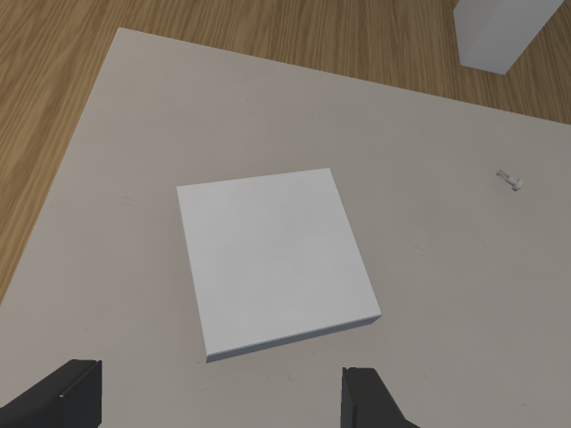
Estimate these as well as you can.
(1) What's the depth to the spot at (404, 387)?
(A) 11.9 in (B) 23.6 in
Solution: (A)
(2) What's the depth to the box located at (272, 262)?
(A) 19.8 in (B) 11.9 in (C) 32.9 in
Solution: (B)
(3) What's the depth to the bolt located at (510, 180)?
(A) 15.6 in (B) 9.9 in
Solution: (A)
(4) What's the depth to the spot at (462, 2)?
(A) 63.7 in (B) 18.3 in (C) 34.2 in
Solution: (A)
(5) What's the depth to the spot at (323, 352)?
(A) 11.9 in (B) 25.0 in (C) 52.3 in
Solution: (A)
(6) What's the depth to the spot at (459, 325)?
(A) 22.1 in (B) 7.6 in (C) 13.0 in
Solution: (C)
(7) I'd like to know which is nearer the camera: the spot at (542, 340) or the spot at (273, 39).
(A) the spot at (273, 39) (B) the spot at (542, 340)
Solution: (B)
(8) What's the distance from my viewpoint to the spot at (74, 206)?
(A) 25.7 in (B) 12.6 in (C) 52.5 in
Solution: (B)
